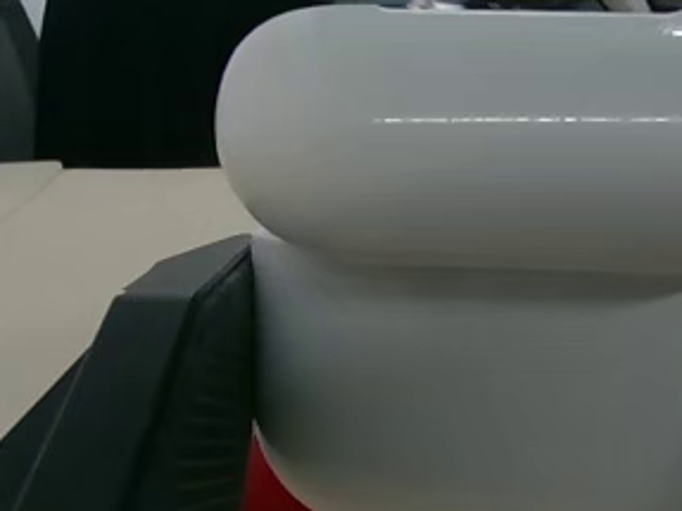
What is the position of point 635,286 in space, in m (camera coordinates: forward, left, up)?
(0.083, -0.026, -0.003)

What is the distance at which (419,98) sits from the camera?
79 mm

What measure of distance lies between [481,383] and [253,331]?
2.3 centimetres

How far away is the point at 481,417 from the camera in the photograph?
0.09m

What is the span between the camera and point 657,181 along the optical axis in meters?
0.07

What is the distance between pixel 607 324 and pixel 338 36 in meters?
0.04

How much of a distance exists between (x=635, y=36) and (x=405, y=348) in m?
0.04

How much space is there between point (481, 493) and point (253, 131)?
0.04 m

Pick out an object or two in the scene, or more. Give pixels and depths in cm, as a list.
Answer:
- case [516, 279]: 8.5 cm

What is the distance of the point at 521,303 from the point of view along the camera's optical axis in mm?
85

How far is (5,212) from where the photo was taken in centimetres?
74.8

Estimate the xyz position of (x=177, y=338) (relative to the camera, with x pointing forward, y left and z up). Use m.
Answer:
(0.078, 0.013, -0.007)

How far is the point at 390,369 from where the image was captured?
8.9 centimetres

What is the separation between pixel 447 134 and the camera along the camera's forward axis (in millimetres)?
78

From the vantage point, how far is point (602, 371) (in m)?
0.09
